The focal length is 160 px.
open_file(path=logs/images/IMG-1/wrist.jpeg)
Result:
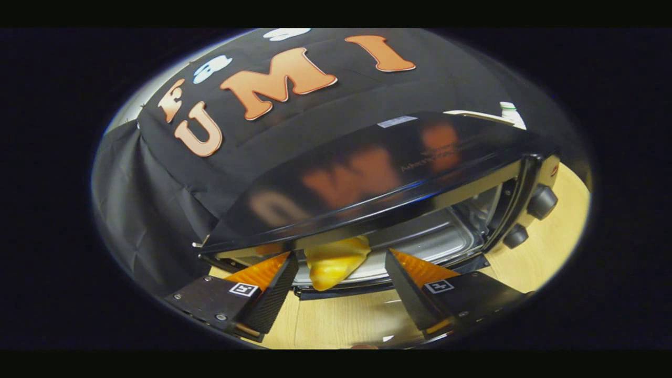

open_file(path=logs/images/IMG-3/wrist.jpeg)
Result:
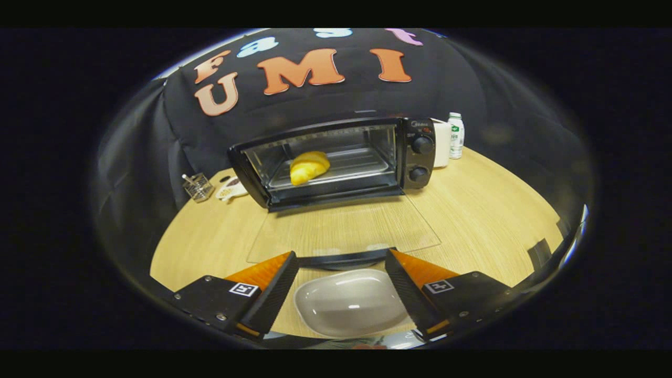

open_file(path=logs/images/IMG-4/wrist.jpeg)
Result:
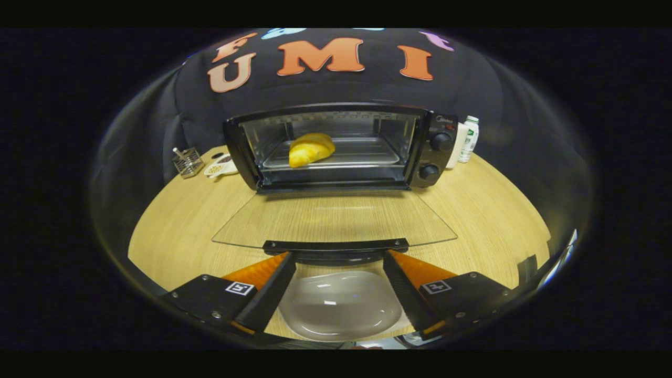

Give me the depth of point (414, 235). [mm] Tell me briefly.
Its depth is about 232 mm.

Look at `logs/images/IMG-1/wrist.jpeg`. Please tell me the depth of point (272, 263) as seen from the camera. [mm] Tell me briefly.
Depth: 123 mm.

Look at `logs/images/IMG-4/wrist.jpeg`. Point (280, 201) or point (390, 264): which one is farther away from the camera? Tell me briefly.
It would be point (280, 201).

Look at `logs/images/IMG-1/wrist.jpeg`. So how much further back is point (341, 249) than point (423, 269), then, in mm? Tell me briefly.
I'd say 78 mm.

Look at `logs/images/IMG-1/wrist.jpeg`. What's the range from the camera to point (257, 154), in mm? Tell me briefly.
Close to 744 mm.

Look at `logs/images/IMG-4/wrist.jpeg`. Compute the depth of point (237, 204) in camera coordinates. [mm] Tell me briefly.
About 322 mm.

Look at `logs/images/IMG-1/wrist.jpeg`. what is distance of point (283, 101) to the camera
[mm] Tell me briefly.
Estimated at 581 mm.

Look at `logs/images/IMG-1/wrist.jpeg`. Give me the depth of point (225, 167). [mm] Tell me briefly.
The camera is 786 mm from point (225, 167).

